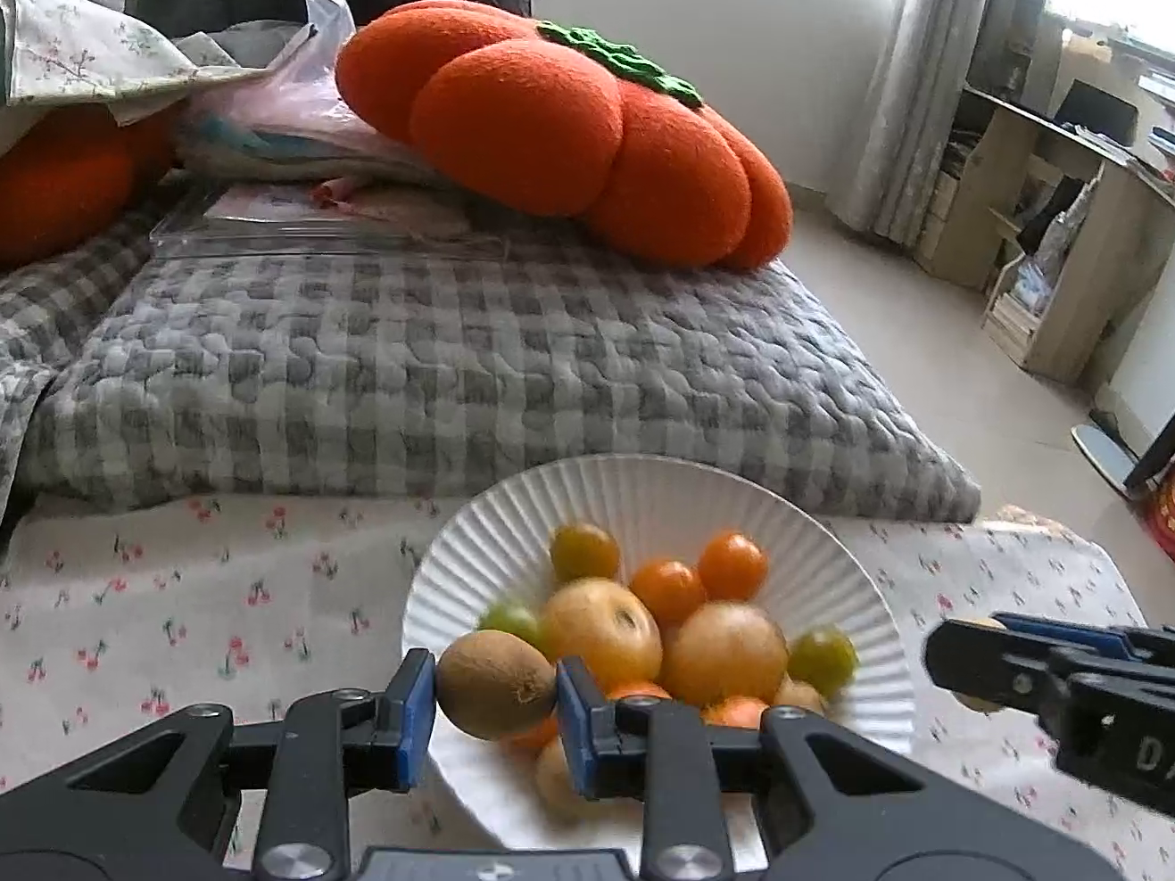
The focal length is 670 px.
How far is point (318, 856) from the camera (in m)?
0.062
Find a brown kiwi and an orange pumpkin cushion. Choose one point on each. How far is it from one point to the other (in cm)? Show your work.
Brown kiwi: at (494, 682), depth ~ 14.0 cm
Orange pumpkin cushion: at (568, 129), depth ~ 34.0 cm
Difference across the image ~ 26.4 cm
Depth difference = 34.0 - 14.0 = 20.0 cm
Straight-line distance = sqrt(difference across the image**2 + depth difference**2) = sqrt(26.4**2 + 20.0**2) = 33.1 cm
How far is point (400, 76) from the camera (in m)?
0.362
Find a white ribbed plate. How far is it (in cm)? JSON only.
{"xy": [657, 499], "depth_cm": 31.4}
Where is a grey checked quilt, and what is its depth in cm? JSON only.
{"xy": [443, 370], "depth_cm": 33.4}
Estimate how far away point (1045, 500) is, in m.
1.039
